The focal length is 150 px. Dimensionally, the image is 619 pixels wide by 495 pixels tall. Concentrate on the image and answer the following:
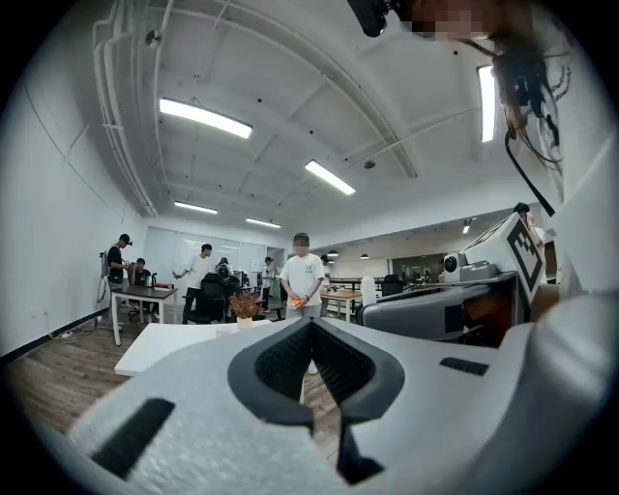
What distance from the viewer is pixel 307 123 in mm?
2166

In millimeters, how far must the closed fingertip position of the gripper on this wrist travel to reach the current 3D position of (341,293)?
3217

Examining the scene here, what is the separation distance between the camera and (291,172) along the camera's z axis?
12.019ft

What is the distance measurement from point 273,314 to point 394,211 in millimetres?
4252

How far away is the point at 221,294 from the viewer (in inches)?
91.04

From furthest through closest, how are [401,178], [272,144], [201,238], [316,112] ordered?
[201,238]
[401,178]
[272,144]
[316,112]

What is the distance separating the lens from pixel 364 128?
2169mm

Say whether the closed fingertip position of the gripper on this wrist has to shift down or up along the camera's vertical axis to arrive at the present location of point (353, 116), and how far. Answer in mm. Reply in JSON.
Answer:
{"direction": "up", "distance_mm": 2300}

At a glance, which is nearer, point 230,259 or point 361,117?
point 361,117

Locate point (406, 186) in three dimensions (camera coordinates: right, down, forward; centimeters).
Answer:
(245.3, -154.9, 317.2)

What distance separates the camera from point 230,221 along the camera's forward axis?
17.139ft

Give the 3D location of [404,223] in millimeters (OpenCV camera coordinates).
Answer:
(2304, -563, 3185)

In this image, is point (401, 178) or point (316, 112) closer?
point (316, 112)

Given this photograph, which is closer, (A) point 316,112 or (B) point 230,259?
(A) point 316,112

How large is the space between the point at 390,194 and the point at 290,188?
2.889 m

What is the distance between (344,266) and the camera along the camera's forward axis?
6902 mm

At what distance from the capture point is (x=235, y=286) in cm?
199.1

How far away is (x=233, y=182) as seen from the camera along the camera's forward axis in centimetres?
391.5

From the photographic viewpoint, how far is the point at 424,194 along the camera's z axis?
9.387 ft

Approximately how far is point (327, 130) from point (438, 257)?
5.942 m

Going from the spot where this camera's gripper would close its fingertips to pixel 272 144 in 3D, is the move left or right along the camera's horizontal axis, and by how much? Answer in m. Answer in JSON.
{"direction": "left", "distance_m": 0.823}

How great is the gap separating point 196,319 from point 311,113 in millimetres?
3832

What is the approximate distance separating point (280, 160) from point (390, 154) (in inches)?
99.08

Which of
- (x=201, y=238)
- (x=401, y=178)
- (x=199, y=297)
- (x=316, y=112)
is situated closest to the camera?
(x=316, y=112)

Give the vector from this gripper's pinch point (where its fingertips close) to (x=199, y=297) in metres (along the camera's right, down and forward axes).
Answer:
(-2.045, 0.881, 2.136)

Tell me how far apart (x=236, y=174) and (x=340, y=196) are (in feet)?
10.804

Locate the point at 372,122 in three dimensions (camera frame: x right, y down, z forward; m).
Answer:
(1.023, -2.041, 1.852)
